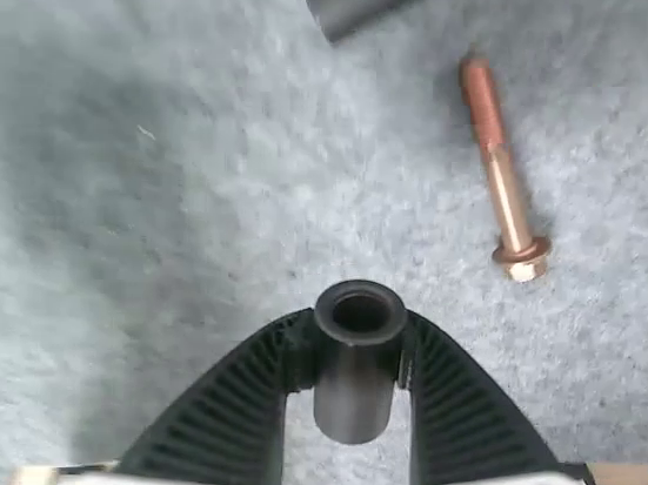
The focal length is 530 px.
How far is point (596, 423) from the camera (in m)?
0.228
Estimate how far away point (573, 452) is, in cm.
23.6
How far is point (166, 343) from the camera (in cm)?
21.4
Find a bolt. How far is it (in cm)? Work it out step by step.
Pixel: (521, 251)
Edge pixels: (486, 59), (527, 279)
Apparent size = sqrt((527 - 486)^2 + (279 - 59)^2) = 224 px
Physical size: about 7.4 cm
Distance = focal length * physical size / apparent size = 530 * 7.4 / 224 = 17.5 cm
